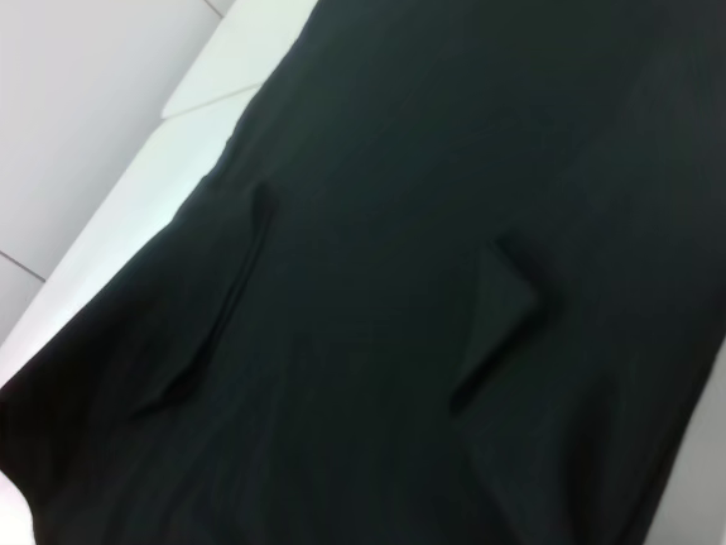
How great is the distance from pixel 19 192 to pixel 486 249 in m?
0.689

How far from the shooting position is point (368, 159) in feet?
1.535

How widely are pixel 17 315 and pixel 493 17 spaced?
0.659 metres

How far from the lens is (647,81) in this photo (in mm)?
340

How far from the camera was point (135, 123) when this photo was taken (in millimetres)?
943

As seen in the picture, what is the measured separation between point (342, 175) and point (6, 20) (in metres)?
0.568

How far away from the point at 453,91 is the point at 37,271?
62.5 cm

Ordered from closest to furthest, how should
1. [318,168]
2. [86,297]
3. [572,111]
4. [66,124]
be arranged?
[572,111] < [318,168] < [86,297] < [66,124]

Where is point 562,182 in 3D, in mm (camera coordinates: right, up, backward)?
(89, 40, -341)

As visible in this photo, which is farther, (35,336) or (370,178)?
(35,336)

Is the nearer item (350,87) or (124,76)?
(350,87)

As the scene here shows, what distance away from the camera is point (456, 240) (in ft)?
1.213

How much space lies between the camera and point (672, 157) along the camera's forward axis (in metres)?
0.306

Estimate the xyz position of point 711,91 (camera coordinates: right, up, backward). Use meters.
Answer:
(0.141, 0.073, -0.310)

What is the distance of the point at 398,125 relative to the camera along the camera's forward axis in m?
0.468

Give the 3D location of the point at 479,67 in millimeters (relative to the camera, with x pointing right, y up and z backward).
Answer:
(67, 119, -443)

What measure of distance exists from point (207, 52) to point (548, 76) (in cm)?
62.6

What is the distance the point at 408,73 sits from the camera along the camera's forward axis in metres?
0.499

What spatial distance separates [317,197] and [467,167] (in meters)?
0.119

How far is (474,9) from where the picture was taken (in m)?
0.489

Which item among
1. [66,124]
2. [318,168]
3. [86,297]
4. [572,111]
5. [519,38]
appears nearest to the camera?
[572,111]

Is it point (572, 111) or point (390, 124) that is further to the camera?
point (390, 124)

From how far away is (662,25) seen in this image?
1.163 feet
